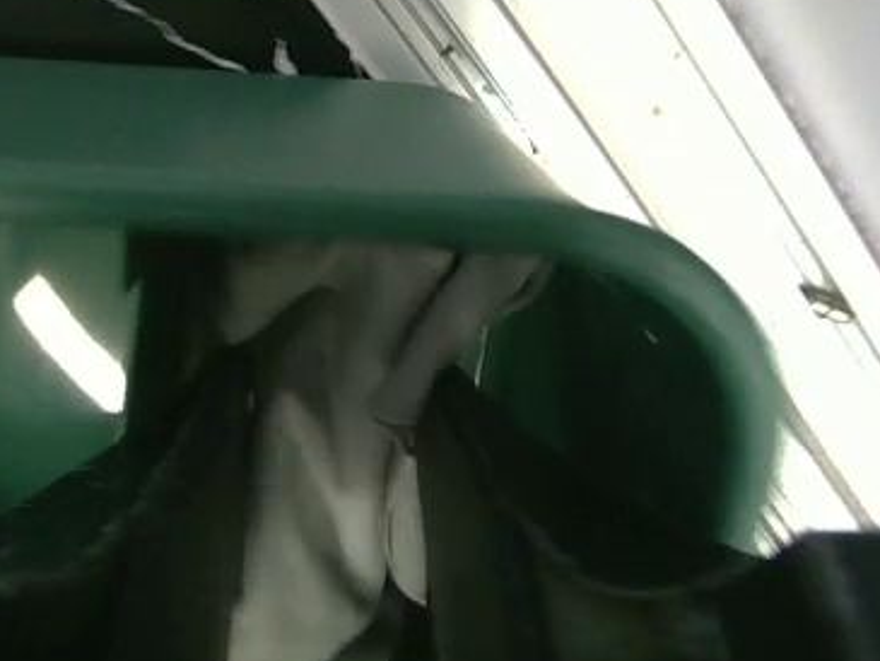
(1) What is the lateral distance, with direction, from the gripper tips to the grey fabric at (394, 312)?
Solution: right by 1.1 centimeters
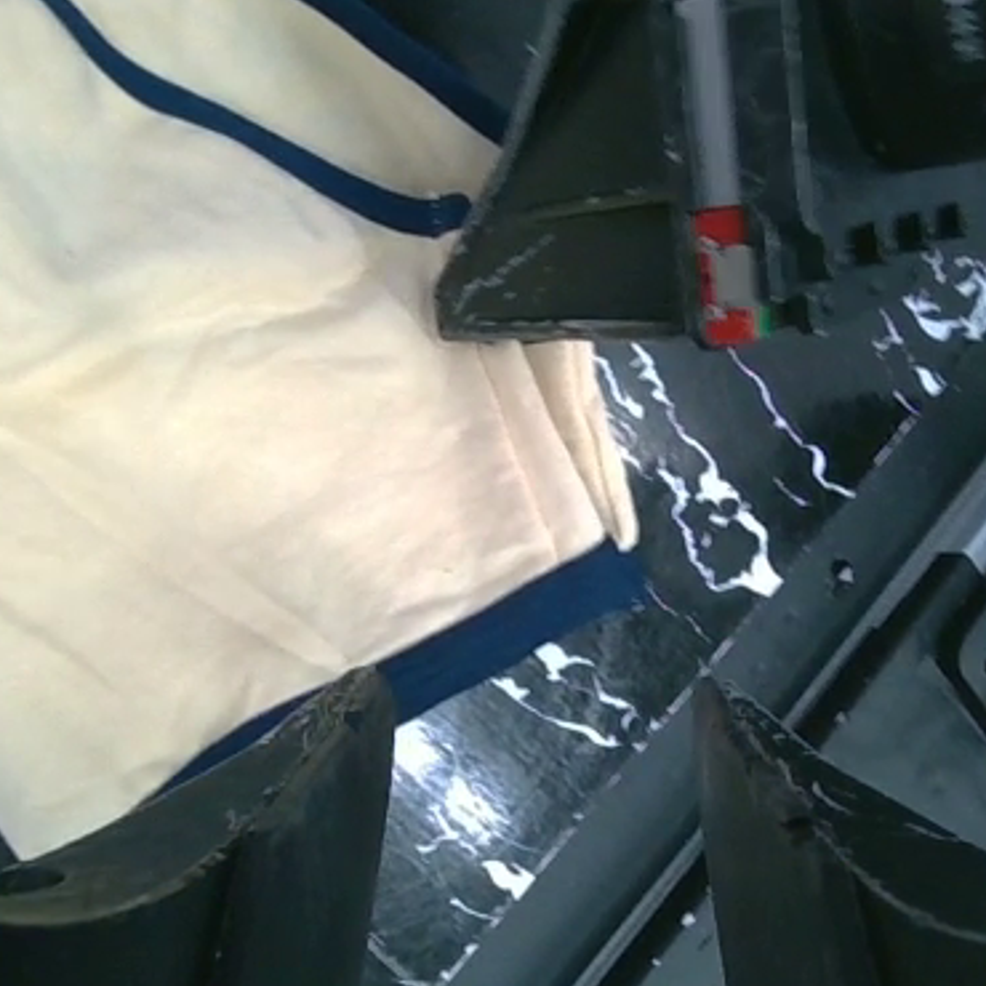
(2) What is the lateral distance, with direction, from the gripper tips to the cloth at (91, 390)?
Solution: left by 9.2 centimeters
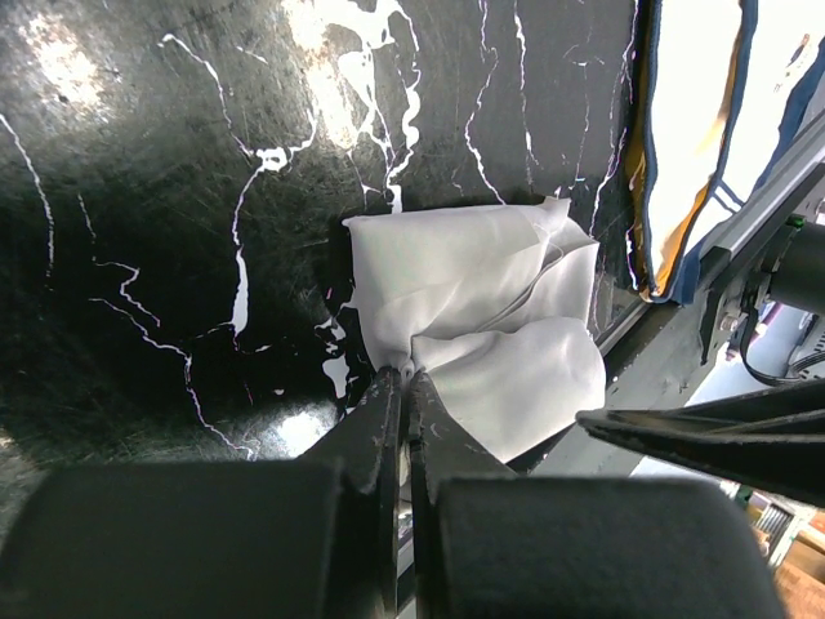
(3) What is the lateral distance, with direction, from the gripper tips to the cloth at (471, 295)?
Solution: right by 1.9 centimeters
